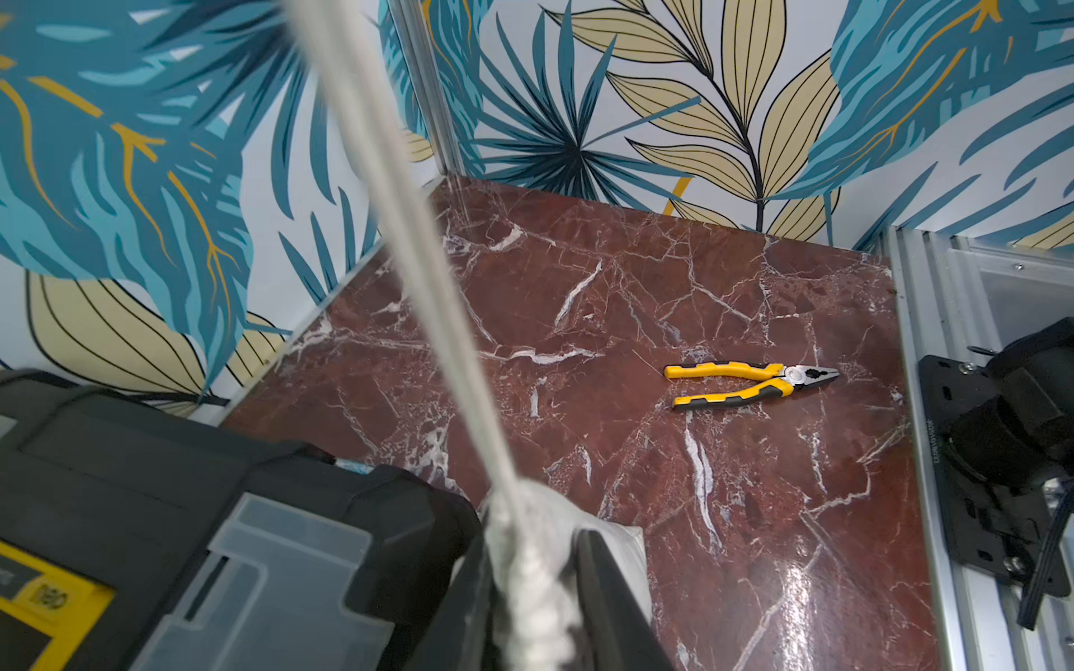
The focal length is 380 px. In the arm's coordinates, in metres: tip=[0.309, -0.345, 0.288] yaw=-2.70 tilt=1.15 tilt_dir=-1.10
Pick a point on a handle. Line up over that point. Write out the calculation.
Handle: at (777, 387)
Where the gripper would land: (537, 546)
Gap right in the image ≈ 0.235 m
Gap up in the image ≈ 0.188 m
Image right, in the arm's axes = (cos(yaw), sin(yaw)) = (cos(-2.70), sin(-2.70)) = (-0.904, -0.427)
Image up, in the arm's axes = (-sin(yaw), cos(yaw)) = (0.427, -0.904)
Move = gap right · image right + gap up · image up = 0.235 · (-0.904, -0.427) + 0.188 · (0.427, -0.904) = (-0.132, -0.270) m
Target = tip + move = (0.309, -0.345) + (-0.132, -0.270) = (0.177, -0.615) m
Distance to move = √((-0.132)² + (-0.270)²) = 0.301 m
Lined up already (within 0.02 m)? 0.301 ≥ 0.02, so no
